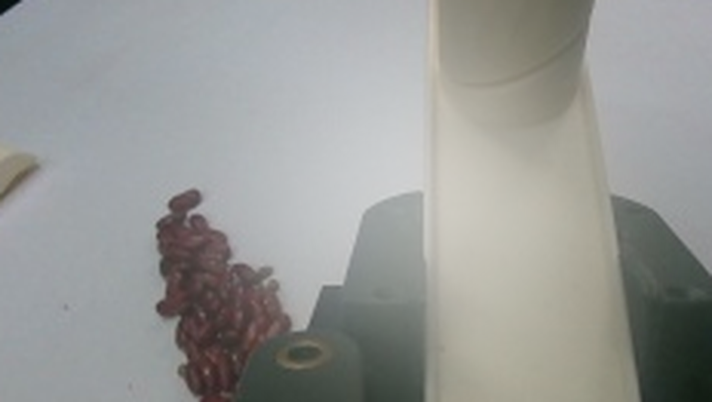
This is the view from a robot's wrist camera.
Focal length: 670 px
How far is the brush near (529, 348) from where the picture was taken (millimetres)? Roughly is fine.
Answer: around 78 mm
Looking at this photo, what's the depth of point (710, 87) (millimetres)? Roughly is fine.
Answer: around 278 mm
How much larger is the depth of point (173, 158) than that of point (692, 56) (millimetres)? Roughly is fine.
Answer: around 90 mm
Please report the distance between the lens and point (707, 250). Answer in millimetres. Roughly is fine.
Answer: around 222 mm
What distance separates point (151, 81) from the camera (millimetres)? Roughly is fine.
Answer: around 460 mm
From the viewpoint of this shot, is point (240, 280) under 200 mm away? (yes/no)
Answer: no
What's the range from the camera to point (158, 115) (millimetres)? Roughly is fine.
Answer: around 426 mm
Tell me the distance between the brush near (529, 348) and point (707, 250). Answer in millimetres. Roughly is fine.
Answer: around 177 mm
